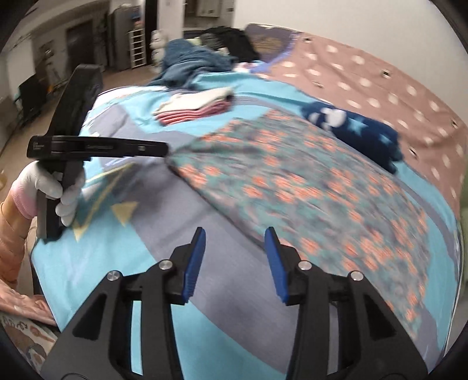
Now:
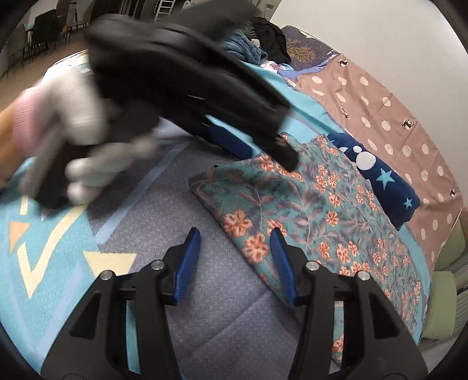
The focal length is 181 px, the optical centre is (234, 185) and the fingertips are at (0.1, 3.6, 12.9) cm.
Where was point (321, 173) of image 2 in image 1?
[263, 134]
